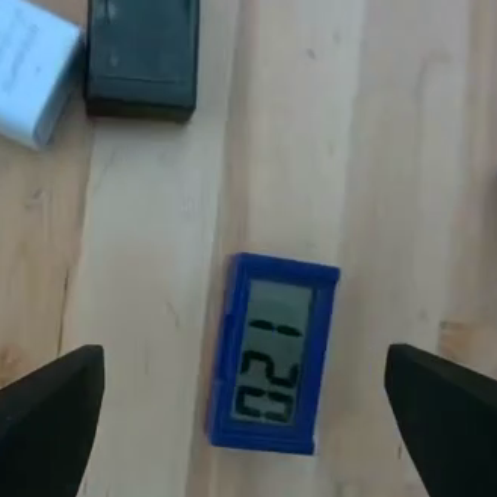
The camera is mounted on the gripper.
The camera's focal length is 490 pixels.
| the dark blue digital clock real-world length | 0.058 metres |
| width of the dark blue digital clock | 0.033 metres |
